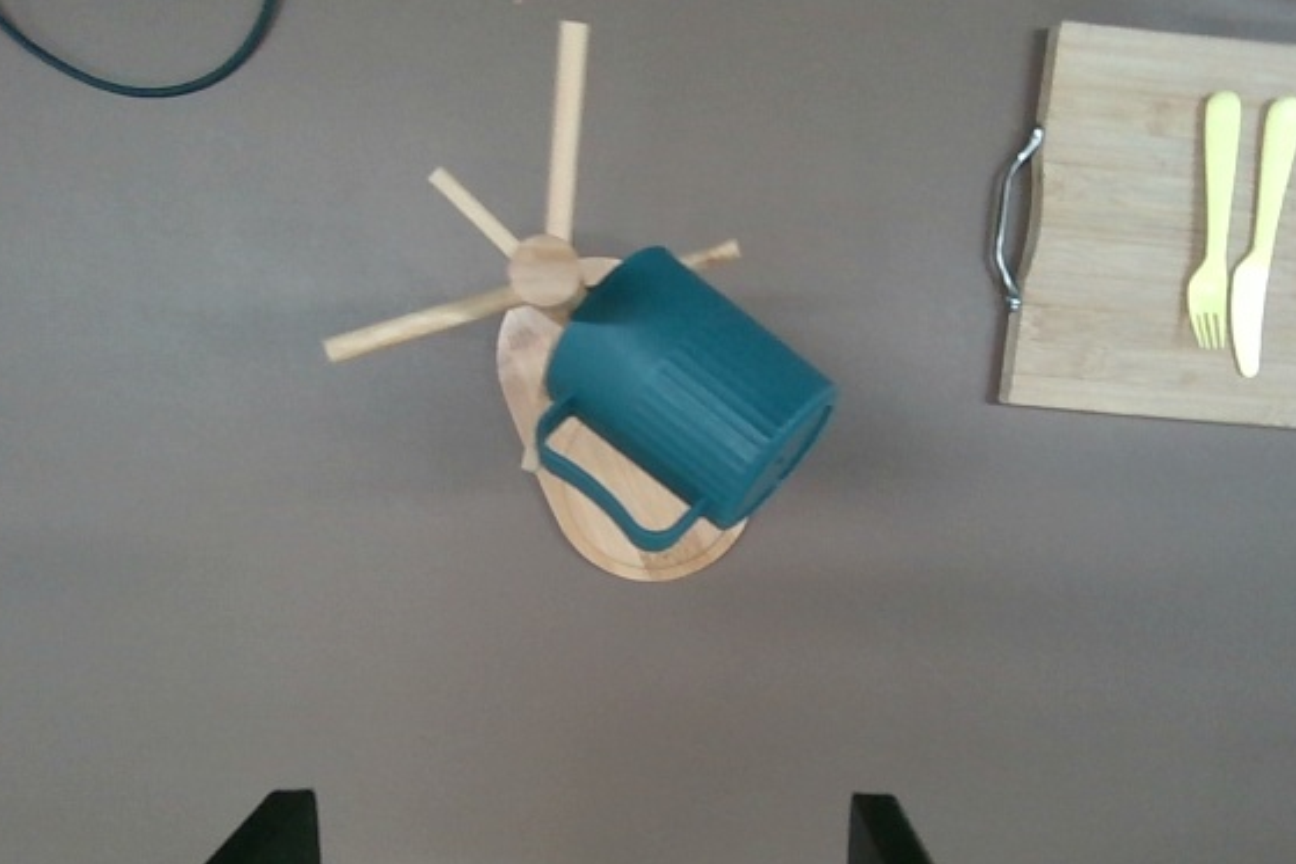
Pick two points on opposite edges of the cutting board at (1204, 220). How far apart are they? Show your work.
True size ≈ 23.8 cm
Endpoints: (1186, 418), (1222, 40)
Apparent size = sqrt((1222 - 1186)^2 + (418 - 40)^2) = 380 px
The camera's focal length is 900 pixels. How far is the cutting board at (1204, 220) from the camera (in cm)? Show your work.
Distance = focal length * true size / apparent size = 900 * 23.8 / 380 = 56.4 cm
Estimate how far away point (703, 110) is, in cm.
57.3
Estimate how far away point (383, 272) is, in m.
0.581
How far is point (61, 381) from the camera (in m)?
0.582
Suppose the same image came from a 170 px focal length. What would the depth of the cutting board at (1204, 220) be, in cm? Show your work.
Distance = focal length * true size / apparent size = 170 * 23.8 / 380 = 10.6 cm
